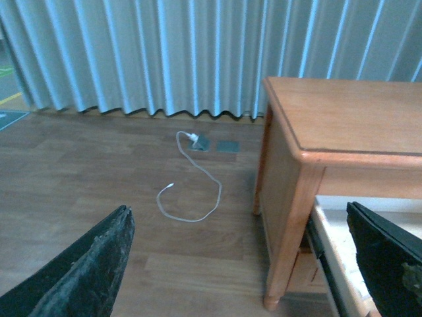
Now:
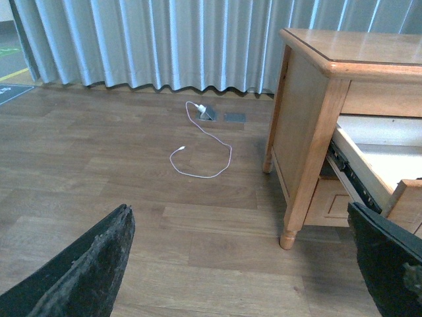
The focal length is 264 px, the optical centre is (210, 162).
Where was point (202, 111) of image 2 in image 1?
[194, 141]
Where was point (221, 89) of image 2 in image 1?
[215, 114]
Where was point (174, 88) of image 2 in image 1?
[167, 113]
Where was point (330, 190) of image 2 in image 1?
[311, 263]
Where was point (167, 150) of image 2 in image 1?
[156, 187]
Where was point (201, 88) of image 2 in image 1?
[195, 114]
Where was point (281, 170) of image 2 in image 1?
[267, 222]
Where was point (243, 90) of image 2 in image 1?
[238, 114]
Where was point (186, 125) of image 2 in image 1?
[177, 156]
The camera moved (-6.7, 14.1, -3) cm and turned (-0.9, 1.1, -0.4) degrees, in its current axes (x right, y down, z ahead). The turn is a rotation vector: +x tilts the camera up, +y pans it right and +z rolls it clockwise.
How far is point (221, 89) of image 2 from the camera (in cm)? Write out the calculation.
In image 1: (215, 114)
Lens distortion: small
Corrected for the turn = (215, 114) rotated by (0.9, -1.1, 0.4) degrees = (210, 110)
Parallax in y = 110 - 89 = 21 px
Pixels from centre = 110 - 162 = -52 px
Depth = (focal length * move down - pixels from centre * move ahead) / parallax = (264 * 14.1 - (-52) * (-3)) / 21 = (3722.4 - 156) / 21 = 3566.4 / 21 = 169.8 cm
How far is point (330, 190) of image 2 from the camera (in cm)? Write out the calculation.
In image 1: (311, 263)
Lens distortion: small
Corrected for the turn = (311, 263) rotated by (0.9, -1.1, 0.4) degrees = (304, 258)
Parallax in y = 258 - 190 = 68 px
Pixels from centre = 258 - 162 = 96 px
Depth = (focal length * move down - pixels from centre * move ahead) / parallax = (264 * 14.1 - 96 * (-3)) / 68 = (3722.4 - (-288)) / 68 = 4010.4 / 68 = 59.0 cm
